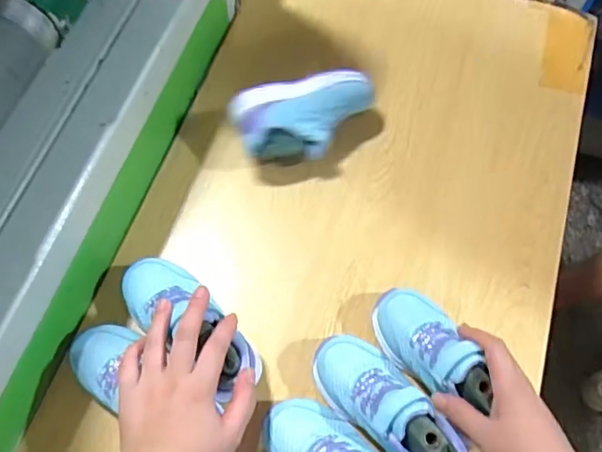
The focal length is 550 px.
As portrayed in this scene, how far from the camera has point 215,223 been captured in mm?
625

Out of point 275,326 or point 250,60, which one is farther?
point 250,60

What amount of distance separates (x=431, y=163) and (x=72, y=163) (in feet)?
1.316

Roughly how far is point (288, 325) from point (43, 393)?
0.820 ft

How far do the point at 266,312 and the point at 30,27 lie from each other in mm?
346

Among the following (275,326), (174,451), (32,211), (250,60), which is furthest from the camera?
(250,60)

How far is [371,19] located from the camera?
29.70 inches

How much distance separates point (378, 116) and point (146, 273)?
0.344 meters

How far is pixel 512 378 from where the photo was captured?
47.5 cm

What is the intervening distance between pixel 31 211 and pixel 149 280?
13.0 cm

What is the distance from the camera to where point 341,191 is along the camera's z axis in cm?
65.0

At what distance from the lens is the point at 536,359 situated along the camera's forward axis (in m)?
0.575

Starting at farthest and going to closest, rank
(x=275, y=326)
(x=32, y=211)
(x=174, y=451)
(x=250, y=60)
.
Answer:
1. (x=250, y=60)
2. (x=275, y=326)
3. (x=32, y=211)
4. (x=174, y=451)

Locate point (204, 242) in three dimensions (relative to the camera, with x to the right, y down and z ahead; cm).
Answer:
(-10.9, 1.8, 61.4)

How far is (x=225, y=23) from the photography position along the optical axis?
724 millimetres

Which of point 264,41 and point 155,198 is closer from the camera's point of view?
point 155,198

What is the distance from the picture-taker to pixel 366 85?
25.46 inches

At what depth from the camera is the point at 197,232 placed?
618 millimetres

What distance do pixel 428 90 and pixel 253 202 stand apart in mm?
274

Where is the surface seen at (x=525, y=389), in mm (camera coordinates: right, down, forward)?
(194, 141, 471)

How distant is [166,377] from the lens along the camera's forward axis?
451 millimetres

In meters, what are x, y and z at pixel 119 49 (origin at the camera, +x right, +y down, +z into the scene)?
(-0.186, -0.182, 0.563)

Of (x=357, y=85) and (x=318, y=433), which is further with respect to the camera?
(x=357, y=85)
